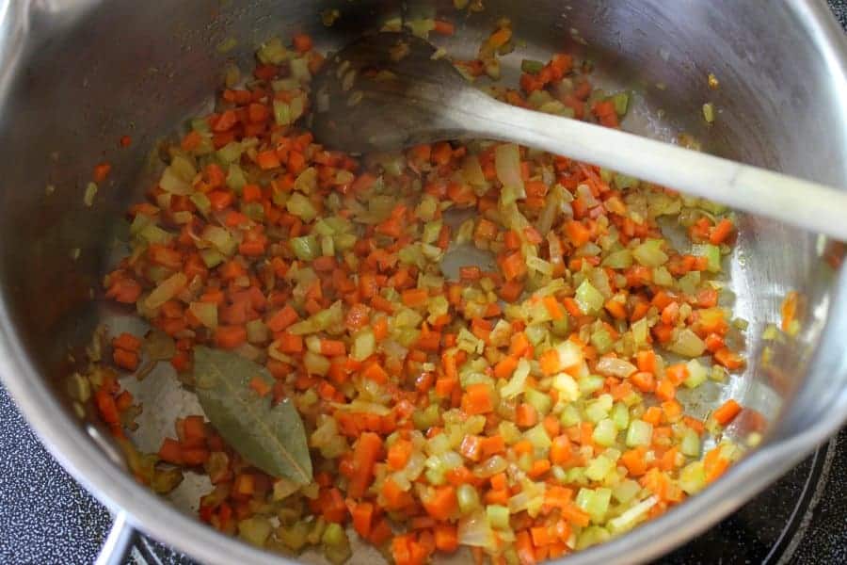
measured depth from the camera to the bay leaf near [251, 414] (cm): 44
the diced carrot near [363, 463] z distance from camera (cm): 43
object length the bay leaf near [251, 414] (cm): 6
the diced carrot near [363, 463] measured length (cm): 2
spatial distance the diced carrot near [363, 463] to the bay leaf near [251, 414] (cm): 4
